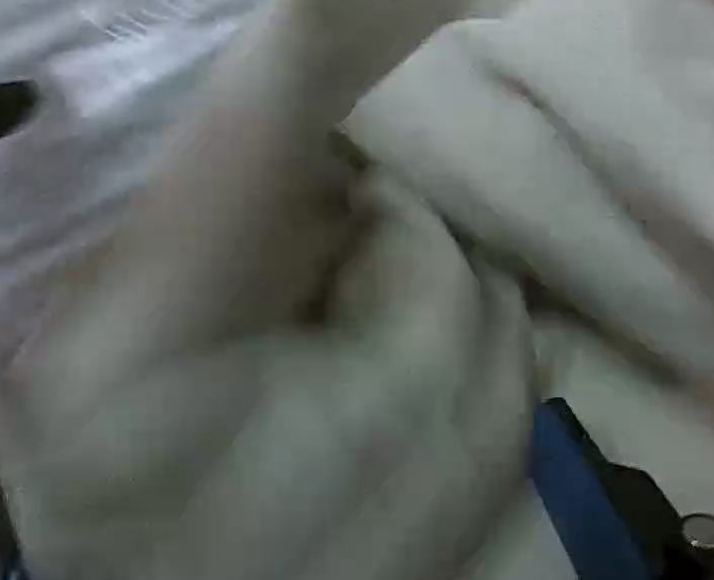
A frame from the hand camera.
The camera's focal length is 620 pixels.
Give me the range from the camera to the spot at (211, 16). No need to be exact. Answer in a sentence.

The estimated depth of the spot at (211, 16) from the camera is 24 cm.

How far does the spot at (48, 20) lie from the point of view of this shot? No need to be exact. Answer in a sentence.

From where the picture was taken, the spot at (48, 20) is about 22 cm away.

39 cm: is the spot at (75, 213) farther than that from the camera? Reply YES or NO.

NO

What's the depth of the spot at (242, 16) in this frame? No need to be exact. Answer in a sentence.

From the viewpoint of this photo, the spot at (242, 16) is 25 cm away.

